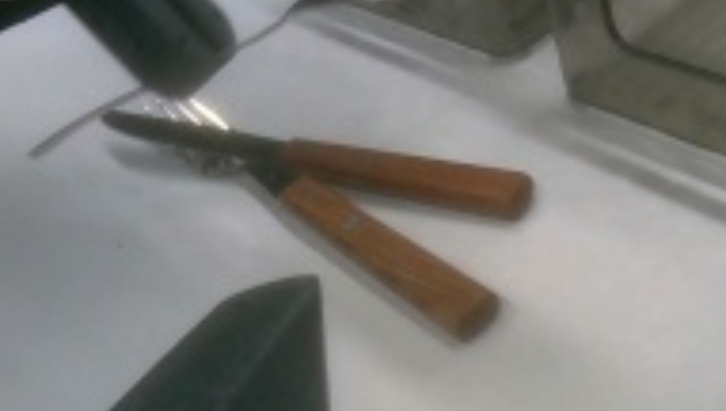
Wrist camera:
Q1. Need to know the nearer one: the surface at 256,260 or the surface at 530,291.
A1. Of the surface at 256,260 and the surface at 530,291, the lower depth value goes to the surface at 530,291.

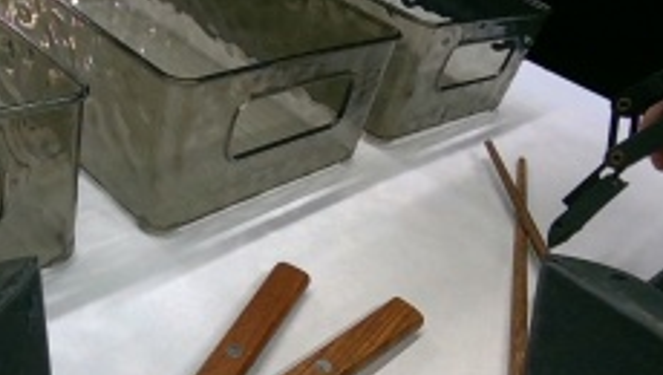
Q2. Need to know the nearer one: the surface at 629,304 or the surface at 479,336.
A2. Of the surface at 629,304 and the surface at 479,336, the lower depth value goes to the surface at 629,304.

